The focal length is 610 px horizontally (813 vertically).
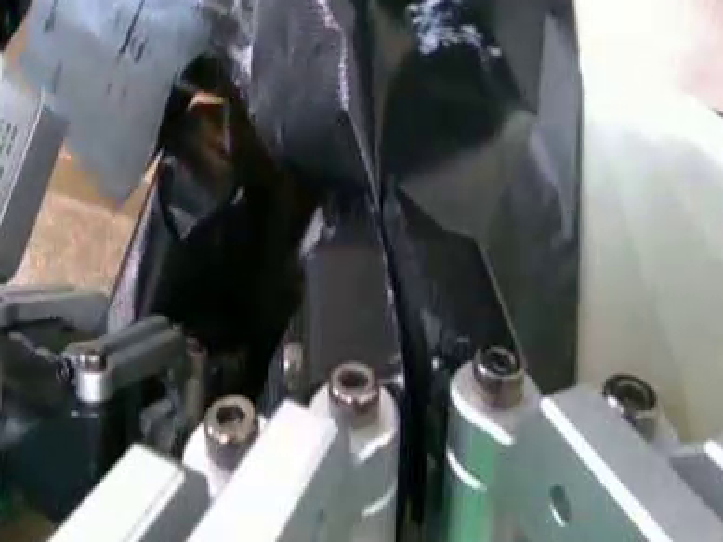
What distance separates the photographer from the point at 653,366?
0.905 ft

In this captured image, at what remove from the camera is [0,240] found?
0.142 m

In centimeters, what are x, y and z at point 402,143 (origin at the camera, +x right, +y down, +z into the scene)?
(0.9, -2.2, 13.7)

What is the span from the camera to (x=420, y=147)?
0.453 ft

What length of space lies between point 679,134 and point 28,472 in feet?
0.767

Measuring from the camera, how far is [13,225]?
0.475 ft

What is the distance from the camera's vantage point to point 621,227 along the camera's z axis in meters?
0.269

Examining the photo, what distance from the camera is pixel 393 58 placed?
0.454 ft

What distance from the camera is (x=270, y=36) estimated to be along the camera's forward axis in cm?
13.9

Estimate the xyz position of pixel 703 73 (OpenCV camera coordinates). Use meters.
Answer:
(0.257, -0.113, 0.466)

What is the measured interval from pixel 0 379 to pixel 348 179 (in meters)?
0.100

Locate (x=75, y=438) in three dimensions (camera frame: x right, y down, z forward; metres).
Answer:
(-0.073, 0.032, 0.150)

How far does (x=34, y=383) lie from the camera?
0.156 meters

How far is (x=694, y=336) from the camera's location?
25.5cm
